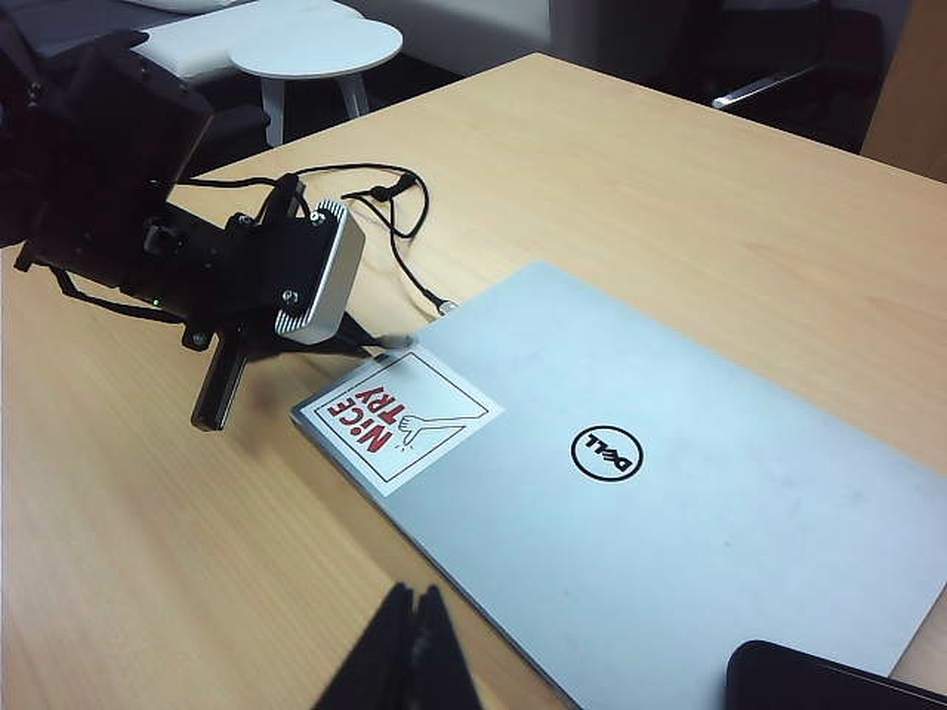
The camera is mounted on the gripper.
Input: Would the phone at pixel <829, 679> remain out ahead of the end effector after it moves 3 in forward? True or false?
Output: true
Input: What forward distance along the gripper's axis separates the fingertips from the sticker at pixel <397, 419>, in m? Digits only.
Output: 0.262
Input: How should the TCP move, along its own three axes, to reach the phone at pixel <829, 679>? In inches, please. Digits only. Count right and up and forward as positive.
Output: +5.8, -6.9, +4.2
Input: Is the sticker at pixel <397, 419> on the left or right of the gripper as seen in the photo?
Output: left
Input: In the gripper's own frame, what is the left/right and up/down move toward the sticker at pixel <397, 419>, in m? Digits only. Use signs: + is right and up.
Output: -0.048, -0.165
